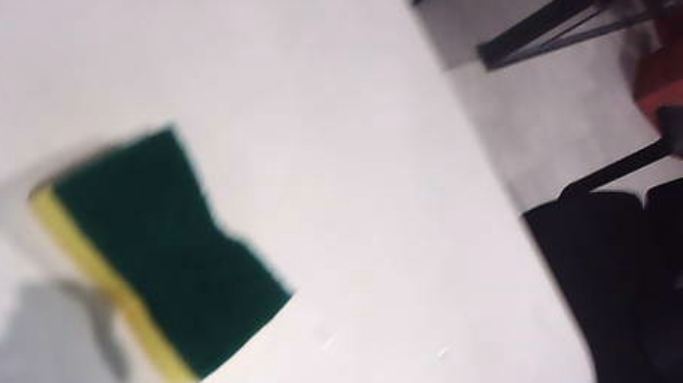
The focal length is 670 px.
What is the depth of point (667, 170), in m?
2.58
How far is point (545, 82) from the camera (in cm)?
217.6
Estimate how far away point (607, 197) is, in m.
1.26
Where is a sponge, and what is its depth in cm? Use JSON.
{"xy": [166, 260], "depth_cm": 29.5}
